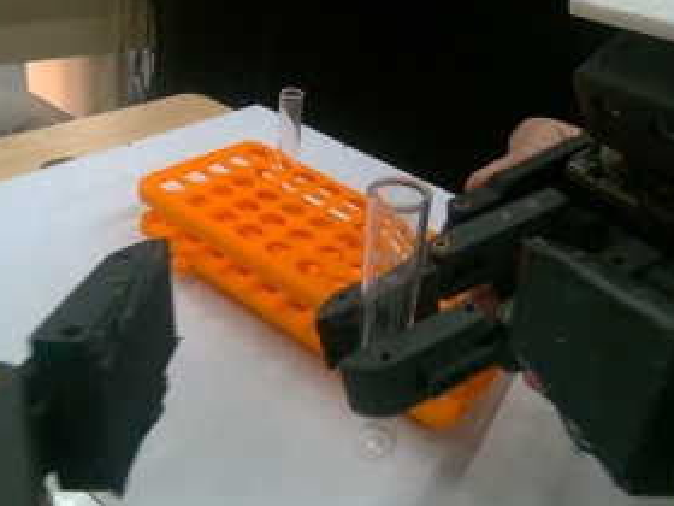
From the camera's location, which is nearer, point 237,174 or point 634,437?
point 634,437

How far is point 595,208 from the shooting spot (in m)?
0.169

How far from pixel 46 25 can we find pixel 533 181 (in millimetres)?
1720

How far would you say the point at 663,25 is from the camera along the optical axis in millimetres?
129

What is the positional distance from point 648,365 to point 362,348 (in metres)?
0.077

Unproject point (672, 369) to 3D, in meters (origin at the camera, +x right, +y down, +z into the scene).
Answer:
(0.044, 0.015, 0.072)

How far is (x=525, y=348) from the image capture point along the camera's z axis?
99 millimetres

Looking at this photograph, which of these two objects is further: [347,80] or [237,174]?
[347,80]

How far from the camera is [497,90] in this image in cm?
105.4

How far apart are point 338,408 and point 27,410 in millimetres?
237

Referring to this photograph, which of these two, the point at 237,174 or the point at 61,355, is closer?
the point at 61,355

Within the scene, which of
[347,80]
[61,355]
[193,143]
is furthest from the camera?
[347,80]

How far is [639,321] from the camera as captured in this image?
0.250ft

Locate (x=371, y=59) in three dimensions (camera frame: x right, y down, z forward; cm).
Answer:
(7.5, -43.3, 118.7)

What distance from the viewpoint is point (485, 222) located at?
0.560 feet

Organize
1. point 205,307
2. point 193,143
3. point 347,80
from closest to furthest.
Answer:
point 205,307
point 193,143
point 347,80

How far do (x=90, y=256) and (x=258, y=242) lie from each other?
120 mm

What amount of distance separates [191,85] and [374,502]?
4.511ft

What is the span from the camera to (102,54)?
1.678m

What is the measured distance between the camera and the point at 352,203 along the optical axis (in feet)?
1.244

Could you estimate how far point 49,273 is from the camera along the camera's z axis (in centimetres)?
31.1

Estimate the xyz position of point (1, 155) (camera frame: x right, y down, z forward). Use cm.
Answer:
(-29.9, -8.7, 44.1)

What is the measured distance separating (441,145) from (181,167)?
2.886ft
